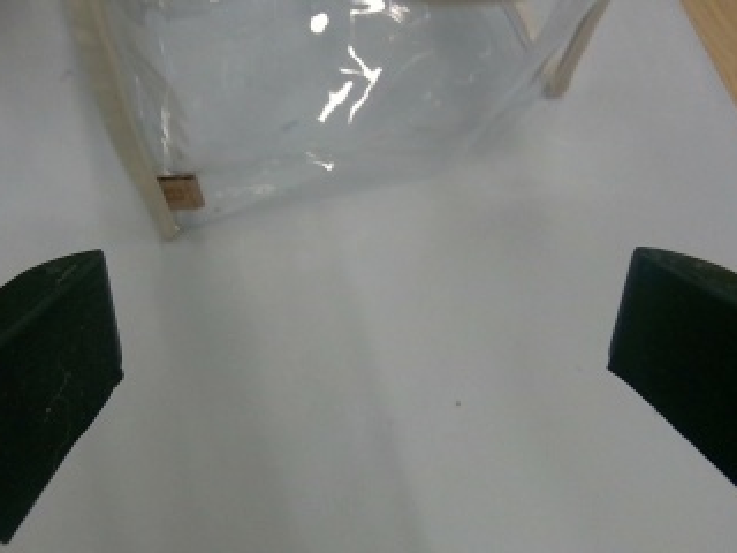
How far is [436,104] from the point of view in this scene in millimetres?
287

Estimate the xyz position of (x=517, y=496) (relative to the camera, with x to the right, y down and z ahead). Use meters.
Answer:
(0.074, 0.111, 0.257)

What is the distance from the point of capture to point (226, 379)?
25.8 cm

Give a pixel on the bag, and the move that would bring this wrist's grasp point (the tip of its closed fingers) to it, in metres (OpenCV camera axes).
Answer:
[325,104], offset (-0.024, -0.107, 0.172)

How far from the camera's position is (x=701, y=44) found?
0.306 meters

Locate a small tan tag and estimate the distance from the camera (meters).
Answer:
(180, 194), 0.231 meters

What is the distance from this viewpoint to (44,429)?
0.064 meters

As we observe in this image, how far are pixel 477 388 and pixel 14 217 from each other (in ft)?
0.891

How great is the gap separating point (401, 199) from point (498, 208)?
5.3cm

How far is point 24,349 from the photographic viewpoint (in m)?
0.060

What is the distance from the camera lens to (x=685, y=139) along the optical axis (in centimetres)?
29.5

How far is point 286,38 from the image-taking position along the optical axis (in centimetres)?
29.1

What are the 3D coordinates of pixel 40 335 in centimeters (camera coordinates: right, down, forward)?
(-4.4, 0.8, 6.3)

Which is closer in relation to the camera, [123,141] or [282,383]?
[123,141]

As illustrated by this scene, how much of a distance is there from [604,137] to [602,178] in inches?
0.98

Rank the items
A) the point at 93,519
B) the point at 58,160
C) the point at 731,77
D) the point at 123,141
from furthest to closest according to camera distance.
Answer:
the point at 731,77, the point at 58,160, the point at 93,519, the point at 123,141

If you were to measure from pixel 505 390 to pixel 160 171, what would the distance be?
20.1 centimetres

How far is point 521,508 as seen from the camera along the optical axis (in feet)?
0.840

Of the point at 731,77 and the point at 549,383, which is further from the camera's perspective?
the point at 731,77
